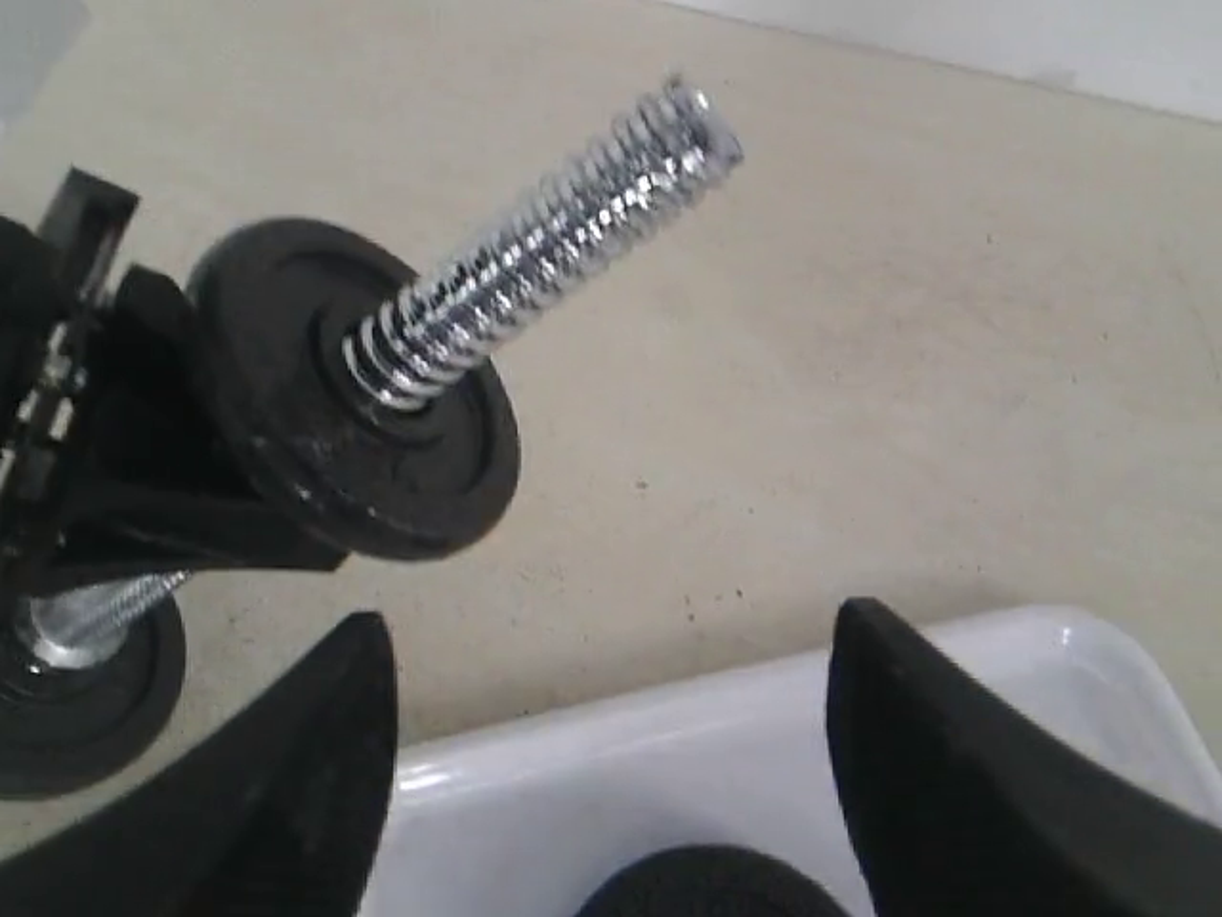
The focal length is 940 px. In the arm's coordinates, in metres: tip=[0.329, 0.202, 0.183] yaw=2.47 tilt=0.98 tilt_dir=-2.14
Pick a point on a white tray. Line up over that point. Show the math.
White tray: pixel (516, 816)
Where the gripper would land: (691, 902)
Gap right in the image ≈ -0.053 m
Gap up in the image ≈ 0.026 m
Image right, in the arm's axes = (cos(yaw), sin(yaw)) = (cos(2.47), sin(2.47)) = (-0.783, 0.622)
Image up, in the arm's axes = (-sin(yaw), cos(yaw)) = (-0.622, -0.783)
Move = gap right * image right + gap up * image up = -0.053 * (-0.783, 0.622) + 0.026 * (-0.622, -0.783) = (0.025, -0.053) m
Target = tip + move = (0.329, 0.202) + (0.025, -0.053) = (0.354, 0.149) m
Length of the move = sqrt(0.025^2 + (-0.053)^2) = 0.059 m
Lined up before the move (within 0.02 m)? 0.059 >= 0.02, so no
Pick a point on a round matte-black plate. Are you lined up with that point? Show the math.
Round matte-black plate: pixel (73, 726)
Where the gripper would land: (691, 902)
Gap right in the image ≈ -0.179 m
Gap up in the image ≈ 0.045 m
Image right, in the arm's axes = (cos(yaw), sin(yaw)) = (cos(2.47), sin(2.47)) = (-0.783, 0.622)
Image up, in the arm's axes = (-sin(yaw), cos(yaw)) = (-0.622, -0.783)
Move = gap right * image right + gap up * image up = -0.179 * (-0.783, 0.622) + 0.045 * (-0.622, -0.783) = (0.112, -0.147) m
Target = tip + move = (0.329, 0.202) + (0.112, -0.147) = (0.441, 0.055) m
Length of the move = sqrt(0.112^2 + (-0.147)^2) = 0.185 m
Lined up (within 0.02 m)? 0.185 >= 0.02, so no
